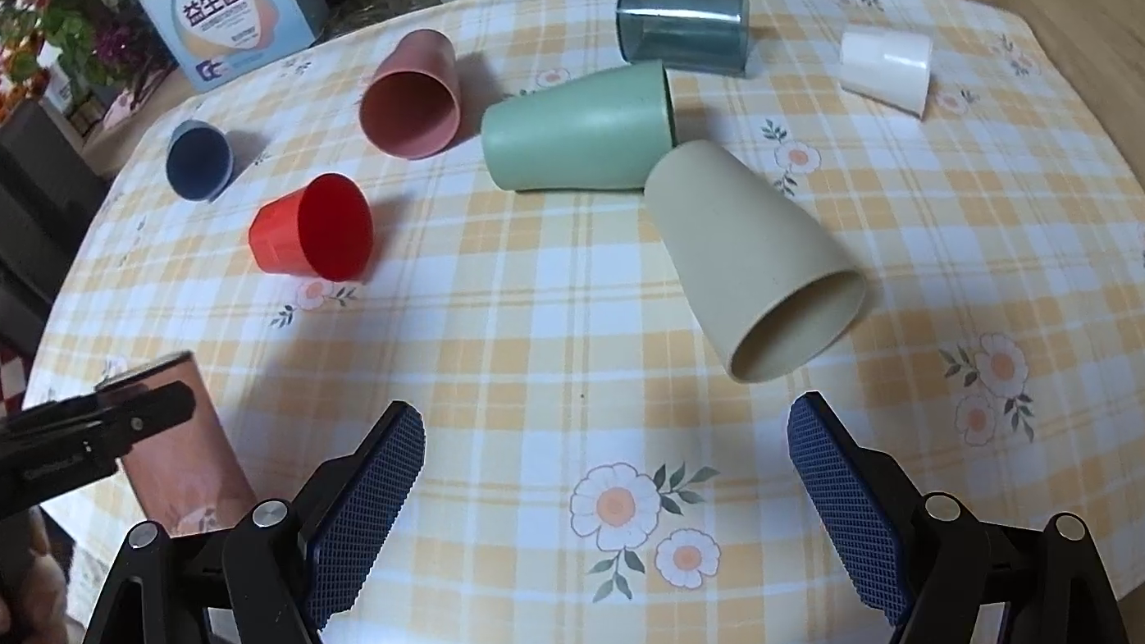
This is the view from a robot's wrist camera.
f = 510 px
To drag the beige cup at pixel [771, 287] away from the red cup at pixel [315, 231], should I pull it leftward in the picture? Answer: no
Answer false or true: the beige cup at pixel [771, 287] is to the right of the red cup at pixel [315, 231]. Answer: true
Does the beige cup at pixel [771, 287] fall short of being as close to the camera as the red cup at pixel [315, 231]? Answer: no
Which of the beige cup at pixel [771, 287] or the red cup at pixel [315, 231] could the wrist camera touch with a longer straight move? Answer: the red cup
